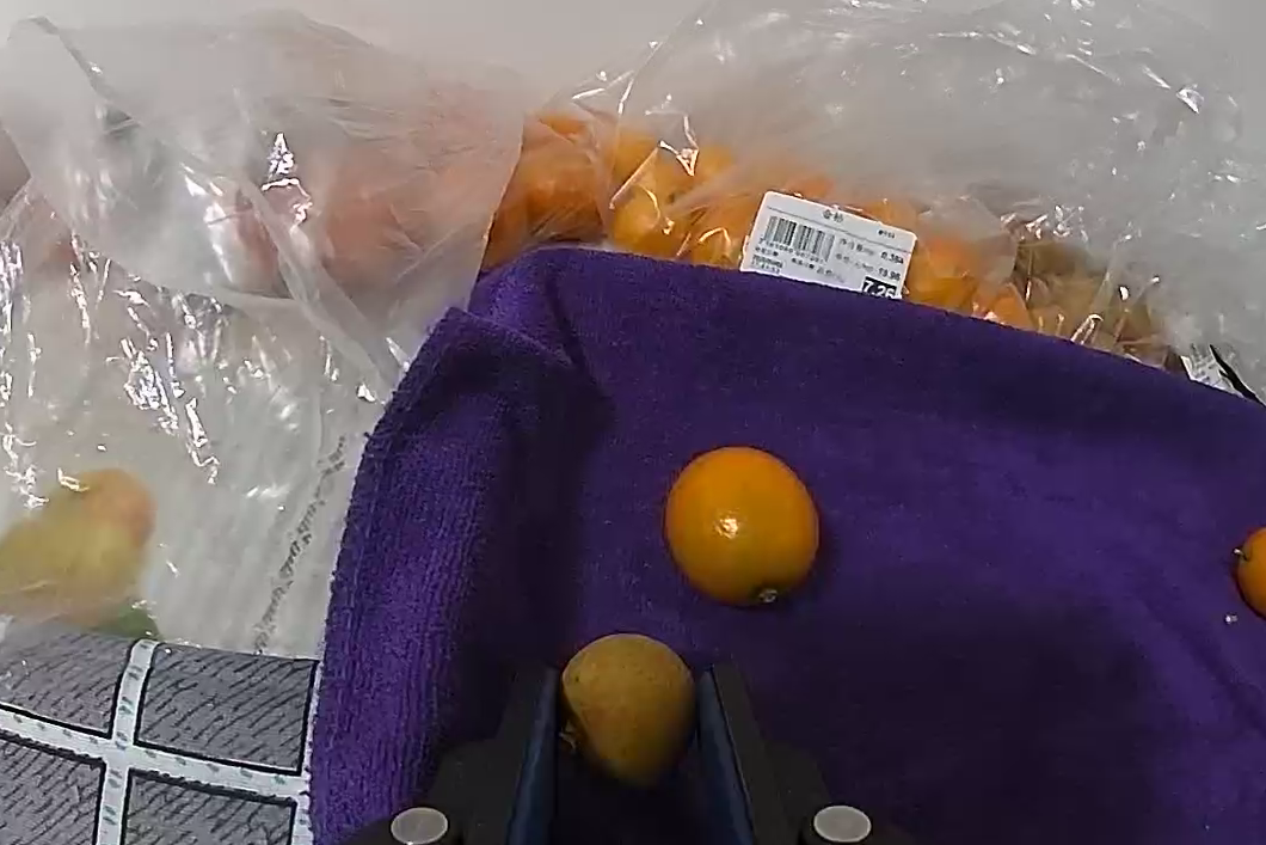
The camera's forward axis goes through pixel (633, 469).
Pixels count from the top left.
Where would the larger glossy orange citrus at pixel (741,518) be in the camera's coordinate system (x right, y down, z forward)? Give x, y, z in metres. (0.023, 0.004, 0.146)
